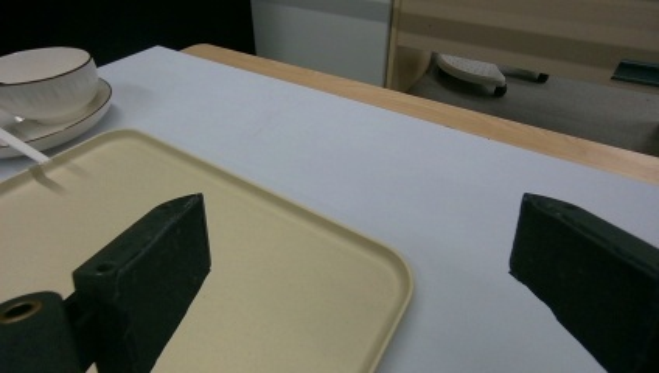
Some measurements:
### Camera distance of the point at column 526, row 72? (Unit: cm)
About 188.4 cm.

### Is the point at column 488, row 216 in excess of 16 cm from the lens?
Yes.

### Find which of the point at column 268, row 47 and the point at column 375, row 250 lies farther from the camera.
The point at column 268, row 47, it's more distant.

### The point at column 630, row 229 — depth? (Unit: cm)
Approximately 28.4 cm.

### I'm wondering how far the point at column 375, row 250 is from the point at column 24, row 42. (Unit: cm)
It's about 117.3 cm.

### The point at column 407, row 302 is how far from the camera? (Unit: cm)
Estimated at 22.3 cm.

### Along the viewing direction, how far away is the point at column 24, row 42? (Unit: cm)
The point at column 24, row 42 sits about 91.7 cm away.

